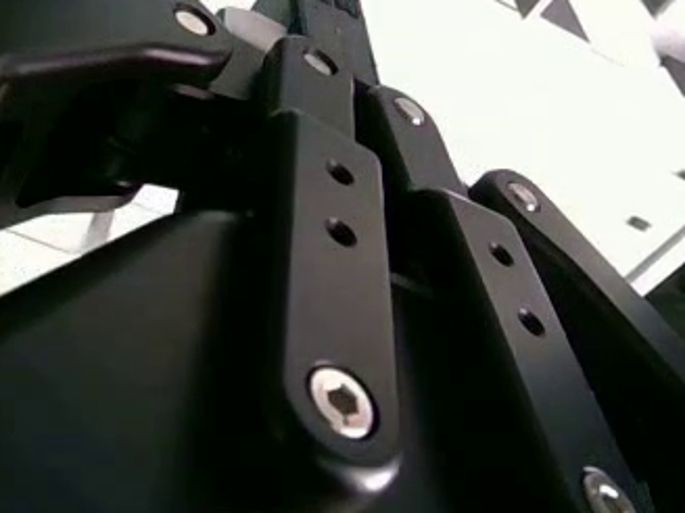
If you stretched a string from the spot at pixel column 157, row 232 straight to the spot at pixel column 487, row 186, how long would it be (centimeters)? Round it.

My estimate is 6 cm.

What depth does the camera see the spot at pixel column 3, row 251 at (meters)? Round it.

Depth: 0.25 m.

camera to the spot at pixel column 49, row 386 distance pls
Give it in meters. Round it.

Its depth is about 0.07 m.

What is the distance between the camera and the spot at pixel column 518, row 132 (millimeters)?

Looks like 435 mm.

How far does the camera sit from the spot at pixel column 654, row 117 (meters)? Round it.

0.43 m, roughly.

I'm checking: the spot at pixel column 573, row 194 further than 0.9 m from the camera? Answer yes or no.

No

